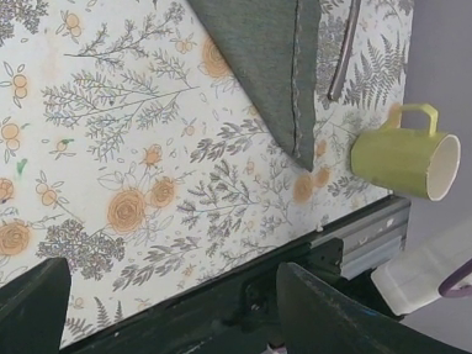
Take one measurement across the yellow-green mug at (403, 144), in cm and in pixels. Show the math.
Actual span ≈ 11.9 cm
Opposite edges: (363, 132), (458, 162)
Span in the image = √((458 − 363)² + (162 − 132)²) = 100 px
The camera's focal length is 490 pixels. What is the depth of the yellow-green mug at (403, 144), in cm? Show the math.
Distance from the camera = focal length × actual span ÷ span in the image = 490 × 11.9 ÷ 100 = 58.3 cm
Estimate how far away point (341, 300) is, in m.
0.108
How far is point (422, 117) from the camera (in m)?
0.748
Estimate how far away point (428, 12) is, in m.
0.678
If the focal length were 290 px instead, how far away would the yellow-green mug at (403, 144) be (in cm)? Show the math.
Distance from the camera = focal length × actual span ÷ span in the image = 290 × 11.9 ÷ 100 = 34.5 cm
